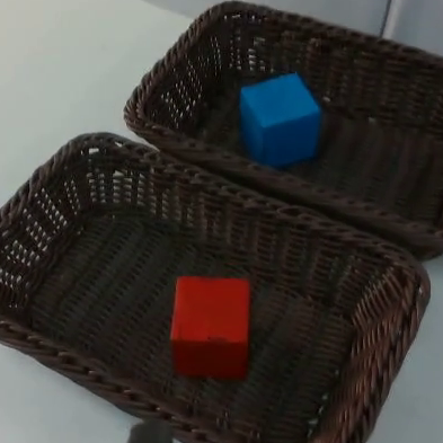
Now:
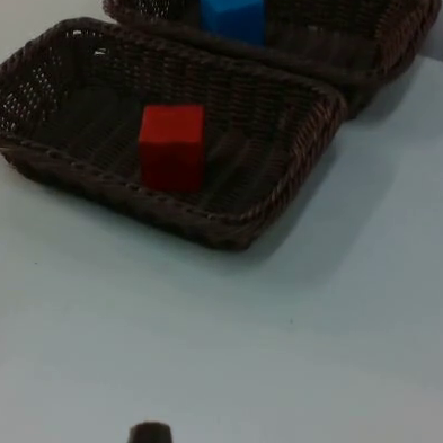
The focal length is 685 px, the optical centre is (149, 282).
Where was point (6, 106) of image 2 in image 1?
[10, 257]
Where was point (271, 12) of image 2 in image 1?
[323, 99]
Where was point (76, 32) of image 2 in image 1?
[92, 150]
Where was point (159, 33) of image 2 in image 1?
[193, 159]
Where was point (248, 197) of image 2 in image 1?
[304, 391]
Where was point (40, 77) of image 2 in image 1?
[50, 210]
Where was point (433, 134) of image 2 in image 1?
out of view
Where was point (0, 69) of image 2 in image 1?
[2, 215]
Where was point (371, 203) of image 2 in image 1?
out of view
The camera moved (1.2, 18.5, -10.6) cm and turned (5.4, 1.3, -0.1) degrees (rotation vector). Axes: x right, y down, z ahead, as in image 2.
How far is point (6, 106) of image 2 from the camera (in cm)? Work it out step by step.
In image 1: (10, 257)
Lens distortion: small
With the camera's turn undone = (10, 257) rotated by (-5.4, -1.3, 0.1) degrees = (-6, 321)
Parallax in y = 321 - 106 = 215 px
Pixels from centre = 321 - 282 = 39 px
Depth = (focal length * move down - pixels from centre * move ahead) / parallax = (685 * 18.5 - 39 * (-10.6)) / 215 = (12672.5 - (-413.4)) / 215 = 13085.9 / 215 = 60.9 cm
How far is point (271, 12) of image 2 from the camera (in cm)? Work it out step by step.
In image 1: (323, 99)
Lens distortion: small
With the camera's turn undone = (323, 99) rotated by (-5.4, -1.3, 0.1) degrees = (303, 168)
Parallax in y = 168 - 12 = 156 px
Pixels from centre = 168 - 282 = -114 px
Depth = (focal length * move down - pixels from centre * move ahead) / parallax = (685 * 18.5 - (-114) * (-10.6)) / 156 = (12672.5 - 1208.4) / 156 = 11464.1 / 156 = 73.5 cm
